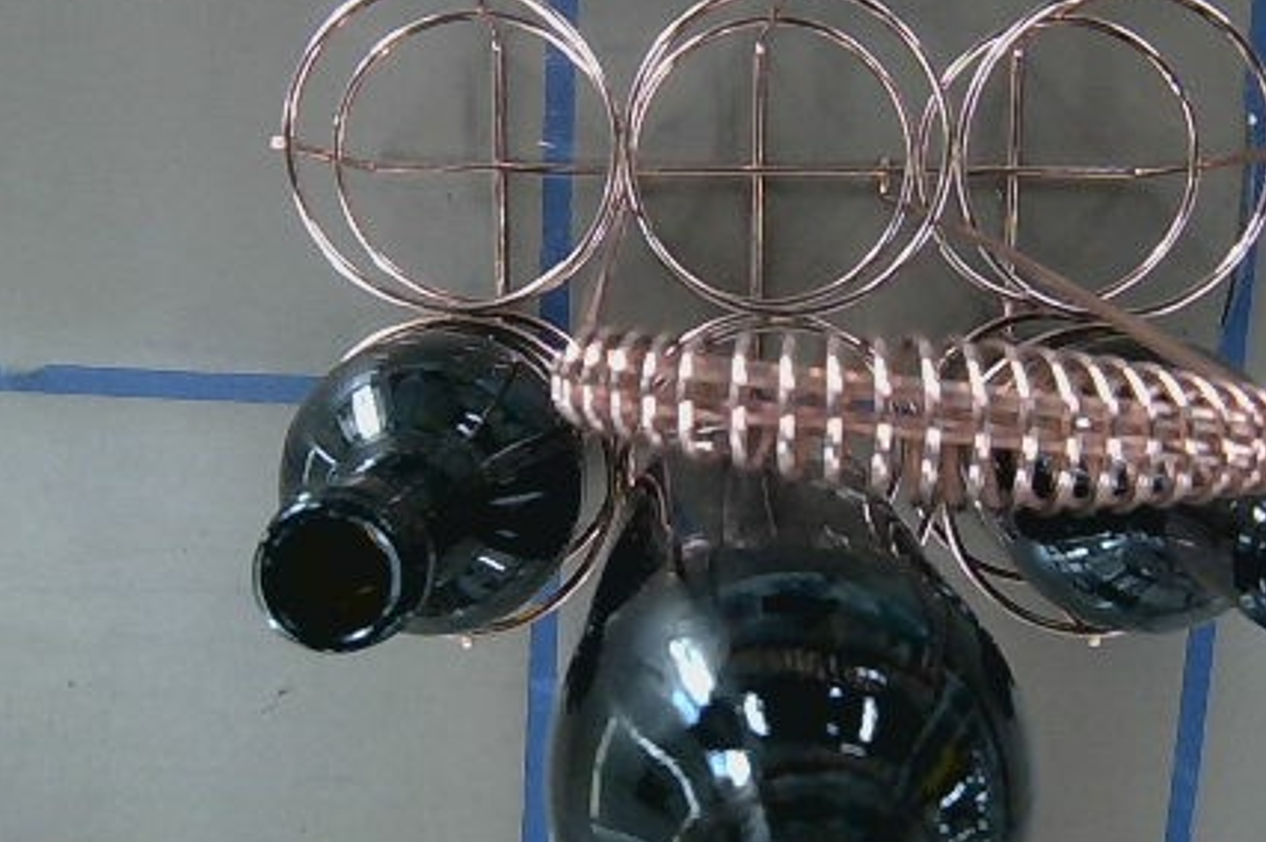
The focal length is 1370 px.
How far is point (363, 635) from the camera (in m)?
0.228
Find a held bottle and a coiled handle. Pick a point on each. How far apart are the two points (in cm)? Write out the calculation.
Held bottle: at (784, 751), depth ~ 17.4 cm
Coiled handle: at (947, 410), depth ~ 15.5 cm
Gap across the image ~ 4.6 cm
Depth gap = 17.4 - 15.5 = 1.9 cm
Distance = sqrt(gap across the image**2 + depth gap**2) = sqrt(4.6**2 + 1.9**2) = 5.0 cm
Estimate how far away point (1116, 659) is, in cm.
50.2
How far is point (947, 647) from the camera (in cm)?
19.7
